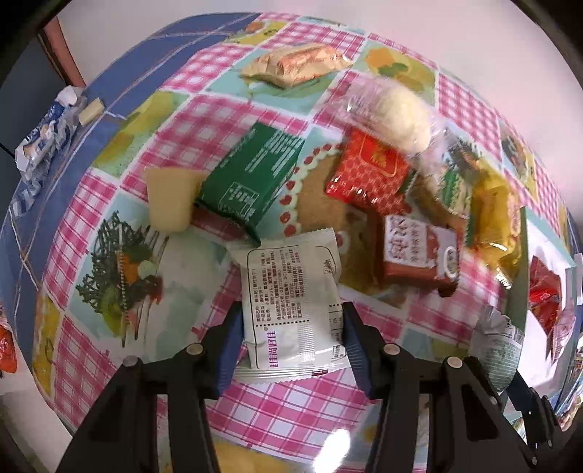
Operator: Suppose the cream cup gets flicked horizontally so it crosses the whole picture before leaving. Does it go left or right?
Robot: Right
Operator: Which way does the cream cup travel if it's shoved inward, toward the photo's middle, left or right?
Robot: Right
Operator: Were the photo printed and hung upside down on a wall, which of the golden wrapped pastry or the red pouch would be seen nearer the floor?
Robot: The golden wrapped pastry
